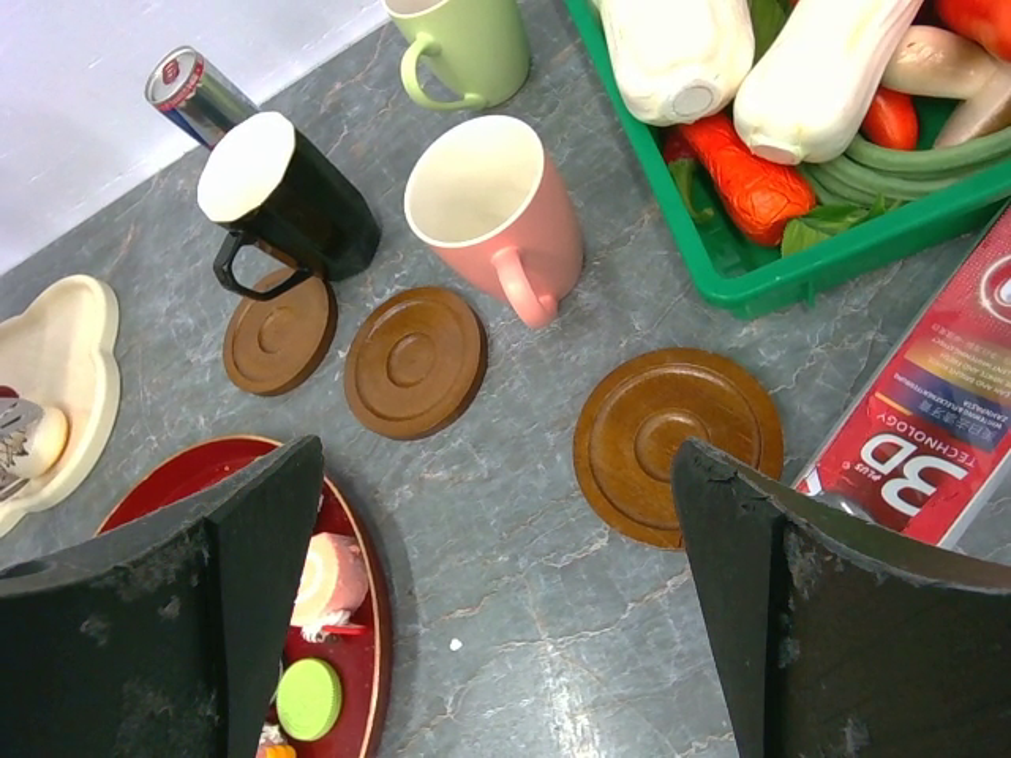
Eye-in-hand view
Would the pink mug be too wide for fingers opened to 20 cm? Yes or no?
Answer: no
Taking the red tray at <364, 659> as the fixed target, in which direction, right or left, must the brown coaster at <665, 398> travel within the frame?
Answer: left
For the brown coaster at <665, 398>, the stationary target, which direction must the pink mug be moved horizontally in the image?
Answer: right
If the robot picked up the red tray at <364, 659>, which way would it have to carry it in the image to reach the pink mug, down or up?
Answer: up
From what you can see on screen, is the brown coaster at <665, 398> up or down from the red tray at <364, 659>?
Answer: up
